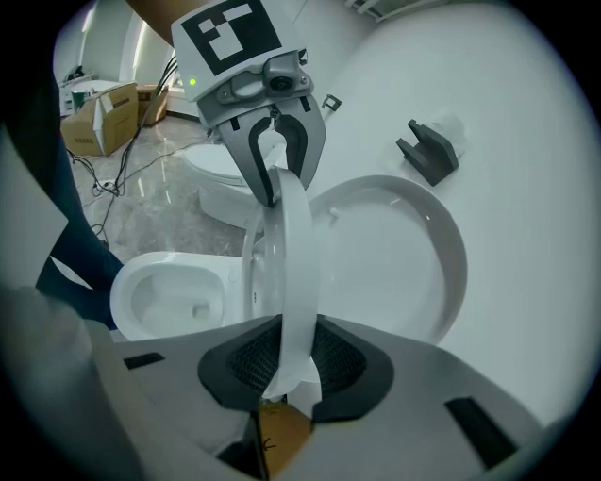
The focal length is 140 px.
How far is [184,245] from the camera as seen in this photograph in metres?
0.781

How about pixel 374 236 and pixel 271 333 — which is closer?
pixel 271 333

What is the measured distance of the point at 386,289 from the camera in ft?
0.645

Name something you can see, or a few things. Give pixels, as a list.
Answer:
- small grey bracket (431, 151)

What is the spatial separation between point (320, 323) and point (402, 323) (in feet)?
0.546

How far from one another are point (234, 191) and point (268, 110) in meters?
0.797

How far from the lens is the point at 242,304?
1.425ft

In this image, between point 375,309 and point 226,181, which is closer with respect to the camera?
point 375,309

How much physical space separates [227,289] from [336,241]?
394 mm

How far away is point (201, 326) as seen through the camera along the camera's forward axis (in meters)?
0.507

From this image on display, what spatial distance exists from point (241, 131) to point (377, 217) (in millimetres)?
241

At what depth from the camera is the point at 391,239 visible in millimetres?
211

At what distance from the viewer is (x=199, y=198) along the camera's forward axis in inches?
39.80

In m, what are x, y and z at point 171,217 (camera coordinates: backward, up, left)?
(-0.811, 0.167, 0.930)

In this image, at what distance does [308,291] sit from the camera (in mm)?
90

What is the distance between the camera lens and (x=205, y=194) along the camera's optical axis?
0.877m

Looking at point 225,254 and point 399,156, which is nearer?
point 399,156

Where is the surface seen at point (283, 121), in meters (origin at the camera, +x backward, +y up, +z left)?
(-0.121, 0.123, 0.017)
